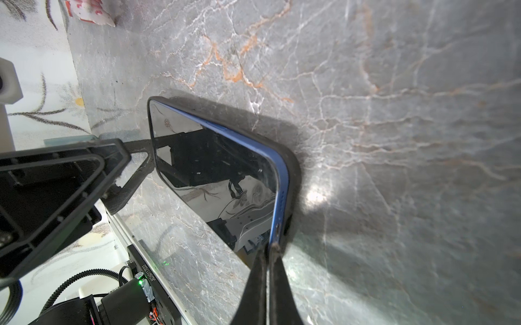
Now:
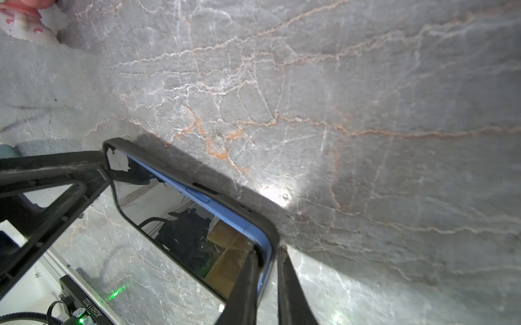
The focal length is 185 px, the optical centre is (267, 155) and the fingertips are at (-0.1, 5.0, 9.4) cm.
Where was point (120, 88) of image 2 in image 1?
[155, 45]
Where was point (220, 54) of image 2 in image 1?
out of view
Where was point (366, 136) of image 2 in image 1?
out of view
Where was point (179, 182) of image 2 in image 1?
[200, 117]
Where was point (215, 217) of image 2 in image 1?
[232, 142]
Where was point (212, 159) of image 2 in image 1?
[229, 85]
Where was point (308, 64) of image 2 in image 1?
out of view
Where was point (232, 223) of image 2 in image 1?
[244, 143]
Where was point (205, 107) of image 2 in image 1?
[219, 26]
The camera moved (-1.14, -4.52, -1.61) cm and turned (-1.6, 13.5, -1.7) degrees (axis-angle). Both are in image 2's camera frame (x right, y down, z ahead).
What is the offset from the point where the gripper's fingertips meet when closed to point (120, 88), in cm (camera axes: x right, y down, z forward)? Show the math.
Same point in image 1: (155, 45)
Lens distortion: small
Corrected for the turn = (155, 45) rotated by (1.6, -13.5, 1.7) degrees = (85, 10)
Parallax in y = 10 - 88 = -78 px
Pixels from centre = 10 - 155 = -145 px
Depth = (focal length × move down - pixels from centre × move ahead) / parallax = (185 × (-4.52) - (-145) × (-1.61)) / (-78) = (-836.2 - 233.45) / (-78) = -1069.65 / (-78) = 13.7 cm
Right of the camera ≈ -11.0 cm
Down from the camera ≈ -4.7 cm
From the fingertips = (right, down, depth) - fingertips = (-11.0, -4.7, 13.7) - (-0.1, 5.0, 9.4) = (-10.9, -9.7, 4.3) cm
Would closing now pinch that exact spot? no
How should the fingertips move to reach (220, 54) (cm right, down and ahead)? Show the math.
Same point in image 1: out of view, so can't triangulate
Depth ≈ 9.7 cm
Right of the camera ≈ -2.5 cm
Down from the camera ≈ -5.0 cm
From the fingertips = (right, down, depth) - fingertips = (-2.5, -5.0, 9.7) - (-0.1, 5.0, 9.4) = (-2.4, -10.0, 0.3) cm
Would closing now pinch that exact spot? no
